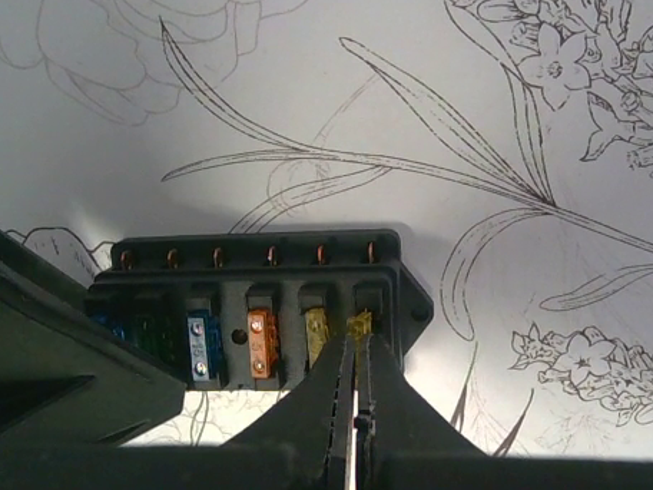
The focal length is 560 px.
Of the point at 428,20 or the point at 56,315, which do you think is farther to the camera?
the point at 428,20

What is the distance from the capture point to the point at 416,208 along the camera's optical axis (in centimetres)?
17.9

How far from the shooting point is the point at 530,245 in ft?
0.58

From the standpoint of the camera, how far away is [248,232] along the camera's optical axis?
188mm

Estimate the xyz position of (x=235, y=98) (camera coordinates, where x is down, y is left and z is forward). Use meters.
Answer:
(-0.046, 0.028, 0.181)

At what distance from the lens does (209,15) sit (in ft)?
0.58

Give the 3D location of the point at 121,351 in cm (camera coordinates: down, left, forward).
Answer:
(2.7, 5.1, 14.2)

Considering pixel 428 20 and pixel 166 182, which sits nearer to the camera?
pixel 428 20

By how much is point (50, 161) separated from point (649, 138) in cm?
19.0

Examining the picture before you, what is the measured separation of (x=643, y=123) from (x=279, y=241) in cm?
11.6

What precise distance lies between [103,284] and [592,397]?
0.16 meters

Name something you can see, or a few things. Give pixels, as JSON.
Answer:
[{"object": "yellow fuse", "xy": [360, 324]}]

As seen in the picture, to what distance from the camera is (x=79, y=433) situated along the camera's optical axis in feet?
0.46

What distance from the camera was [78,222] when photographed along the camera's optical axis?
19.6cm

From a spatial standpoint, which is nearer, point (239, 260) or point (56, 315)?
point (56, 315)

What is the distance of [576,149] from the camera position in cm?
16.9

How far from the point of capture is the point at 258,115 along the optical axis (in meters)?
0.18

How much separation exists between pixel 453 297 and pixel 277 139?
7.6 centimetres
